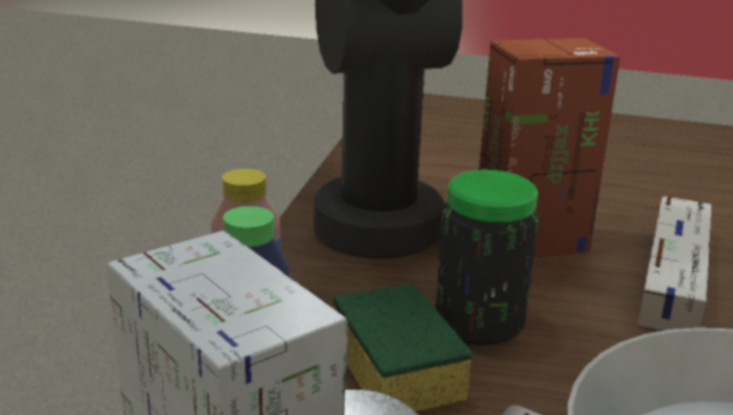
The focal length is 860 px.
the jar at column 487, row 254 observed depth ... 58.8 cm
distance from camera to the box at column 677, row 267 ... 67.2 cm
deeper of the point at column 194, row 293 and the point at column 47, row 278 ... the point at column 47, row 278
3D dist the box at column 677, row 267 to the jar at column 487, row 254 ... 18.6 cm
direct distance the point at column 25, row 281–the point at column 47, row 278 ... 5.6 cm
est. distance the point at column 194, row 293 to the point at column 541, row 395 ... 28.3 cm
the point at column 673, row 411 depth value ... 55.1 cm
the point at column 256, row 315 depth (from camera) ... 37.0 cm
